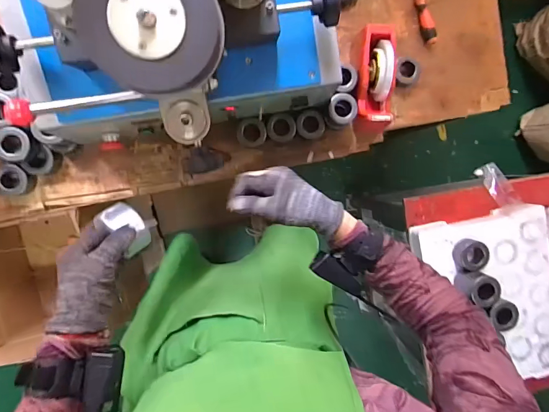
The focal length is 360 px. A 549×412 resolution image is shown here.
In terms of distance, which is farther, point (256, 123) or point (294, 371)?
point (256, 123)

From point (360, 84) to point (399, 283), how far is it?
44.8cm

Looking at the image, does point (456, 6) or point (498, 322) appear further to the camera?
point (456, 6)

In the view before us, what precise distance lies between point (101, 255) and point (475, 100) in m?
0.823

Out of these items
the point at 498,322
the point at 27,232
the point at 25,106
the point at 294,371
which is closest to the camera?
the point at 294,371

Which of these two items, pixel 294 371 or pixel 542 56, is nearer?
pixel 294 371

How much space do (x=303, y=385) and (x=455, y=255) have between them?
0.558 metres

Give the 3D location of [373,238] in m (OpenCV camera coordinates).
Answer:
(0.118, 0.039, 0.427)

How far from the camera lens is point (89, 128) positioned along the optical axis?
71.4cm

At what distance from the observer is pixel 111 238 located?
42.4cm

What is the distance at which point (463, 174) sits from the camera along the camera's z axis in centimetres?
142.4

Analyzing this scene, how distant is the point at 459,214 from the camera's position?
2.617 feet

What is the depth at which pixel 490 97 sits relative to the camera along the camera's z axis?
81.0 cm

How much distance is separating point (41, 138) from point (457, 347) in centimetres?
73.7

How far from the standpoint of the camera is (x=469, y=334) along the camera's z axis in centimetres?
37.1

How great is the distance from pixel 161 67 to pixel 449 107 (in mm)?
671

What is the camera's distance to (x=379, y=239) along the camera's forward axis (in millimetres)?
426

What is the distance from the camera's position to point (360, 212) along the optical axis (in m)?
1.320

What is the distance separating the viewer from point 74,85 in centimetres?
58.0

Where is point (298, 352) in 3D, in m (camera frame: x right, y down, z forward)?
(0.024, 0.142, 0.352)

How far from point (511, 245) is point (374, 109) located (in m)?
0.399

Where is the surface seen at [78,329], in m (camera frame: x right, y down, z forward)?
(-0.202, 0.129, 0.394)

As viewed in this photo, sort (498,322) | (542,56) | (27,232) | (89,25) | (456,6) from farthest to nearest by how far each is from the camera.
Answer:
(542,56)
(27,232)
(456,6)
(498,322)
(89,25)
